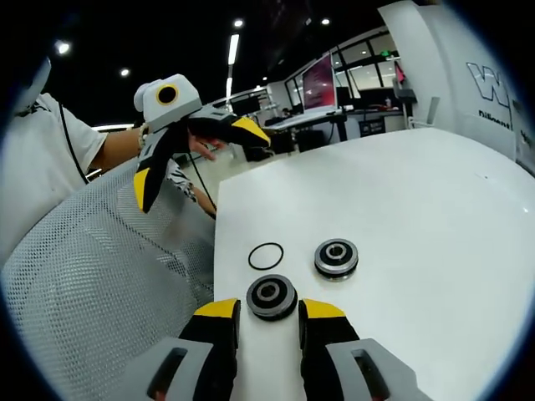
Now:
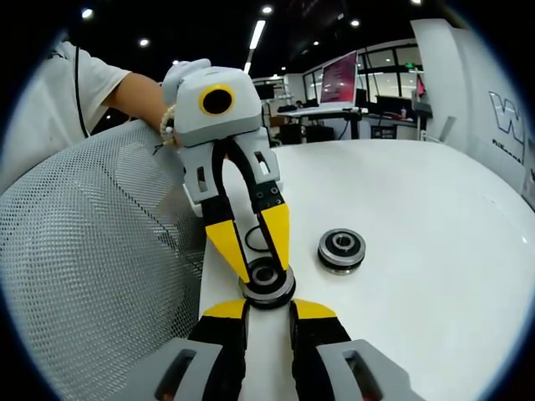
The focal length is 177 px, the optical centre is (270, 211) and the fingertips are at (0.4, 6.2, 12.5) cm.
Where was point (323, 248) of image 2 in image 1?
[318, 260]
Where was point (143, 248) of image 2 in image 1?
[157, 280]
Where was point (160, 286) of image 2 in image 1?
[178, 312]
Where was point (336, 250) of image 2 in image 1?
[330, 260]
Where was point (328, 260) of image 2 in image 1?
[324, 270]
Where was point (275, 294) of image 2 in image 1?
[279, 306]
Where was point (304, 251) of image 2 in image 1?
[302, 265]
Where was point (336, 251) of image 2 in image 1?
[330, 262]
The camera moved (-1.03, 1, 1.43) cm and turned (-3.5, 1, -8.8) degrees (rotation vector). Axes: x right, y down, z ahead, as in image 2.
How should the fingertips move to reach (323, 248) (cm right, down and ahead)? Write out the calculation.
In image 1: (318, 260)
Lens distortion: small
With the camera's turn undone = (318, 260) rotated by (3.5, -1, 8.8) degrees = (307, 255)
Shift in x = 307 − 323 = -16 px
Pixels from centre = 307 − 270 = 37 px
Depth = (focal length × move right − pixels from centre × move ahead) / shift = (177 × (-1.03) − 37 × 1.43) / (-16) = (-182.31 − 52.91) / (-16) = -235.22 / (-16) = 14.7 cm
Right of the camera ≈ 4.6 cm
Down from the camera ≈ 3.3 cm
From the fingertips = (right, down, depth) − fingertips = (4.6, 3.3, 14.7) − (0.4, 6.2, 12.5) = (4.2, -2.9, 2.2) cm
Between the fingers? no
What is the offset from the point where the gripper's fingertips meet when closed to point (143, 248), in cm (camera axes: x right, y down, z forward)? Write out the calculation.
In image 1: (157, 280)
Lens distortion: too large to triangulate
Depth ≈ 13.6 cm
Right of the camera ≈ -12.2 cm
Down from the camera ≈ 3.6 cm
From the fingertips = (right, down, depth) − fingertips = (-12.2, 3.6, 13.6) − (0.4, 6.2, 12.5) = (-12.6, -2.6, 1.1) cm
Between the fingers? no
